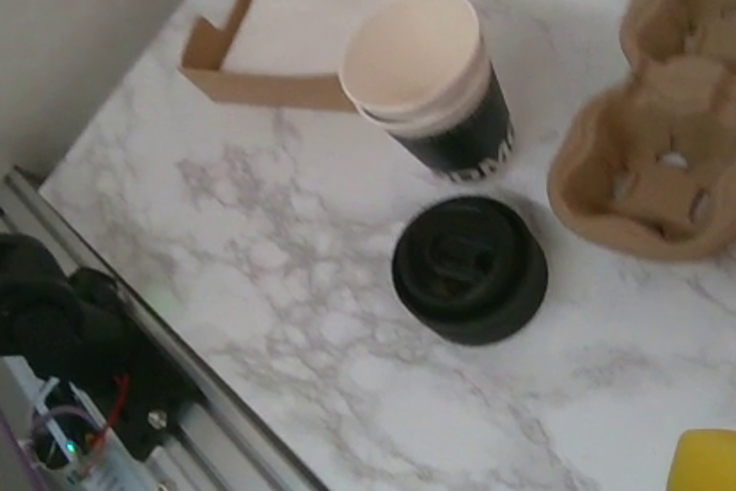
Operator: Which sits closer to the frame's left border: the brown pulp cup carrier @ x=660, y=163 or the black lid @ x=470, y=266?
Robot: the black lid
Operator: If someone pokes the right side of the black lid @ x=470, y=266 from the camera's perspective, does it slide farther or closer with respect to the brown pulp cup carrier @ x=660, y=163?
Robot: farther
